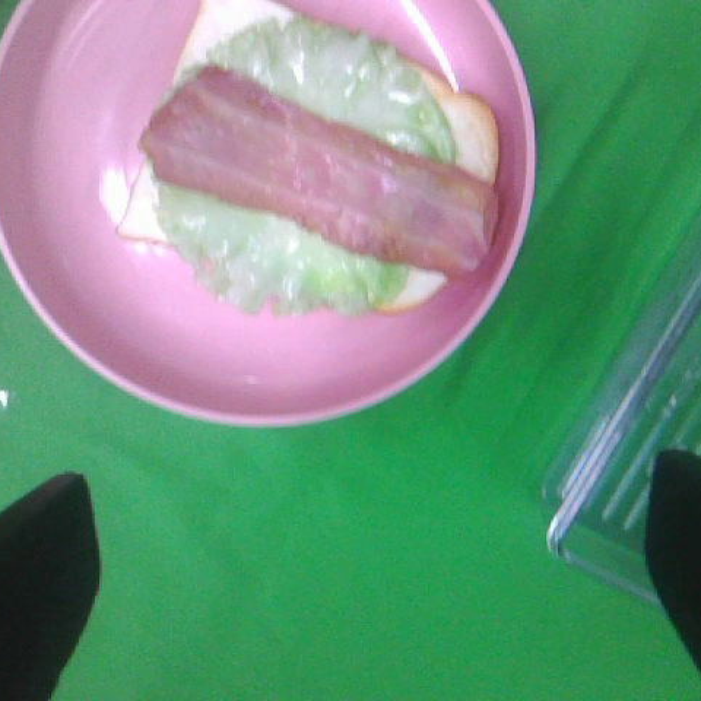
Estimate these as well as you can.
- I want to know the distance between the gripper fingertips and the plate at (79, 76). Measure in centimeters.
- 23.6cm
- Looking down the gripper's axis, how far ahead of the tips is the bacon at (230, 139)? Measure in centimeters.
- 17.9cm
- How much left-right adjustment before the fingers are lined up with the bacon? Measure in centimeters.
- 4.5cm to the left
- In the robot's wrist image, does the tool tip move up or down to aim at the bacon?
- up
